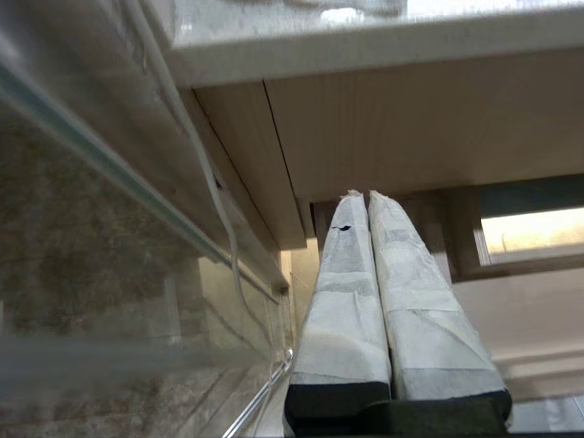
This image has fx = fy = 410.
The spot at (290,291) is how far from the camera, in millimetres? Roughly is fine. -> 1012mm
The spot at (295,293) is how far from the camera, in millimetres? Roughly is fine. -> 1010mm
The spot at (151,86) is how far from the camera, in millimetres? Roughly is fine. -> 258mm
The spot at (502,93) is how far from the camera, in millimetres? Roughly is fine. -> 367mm
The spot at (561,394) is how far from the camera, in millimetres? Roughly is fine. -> 688mm
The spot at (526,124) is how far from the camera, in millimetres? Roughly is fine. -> 428mm
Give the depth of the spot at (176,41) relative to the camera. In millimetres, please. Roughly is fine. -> 257mm
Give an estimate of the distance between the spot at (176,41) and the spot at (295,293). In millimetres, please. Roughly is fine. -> 812mm
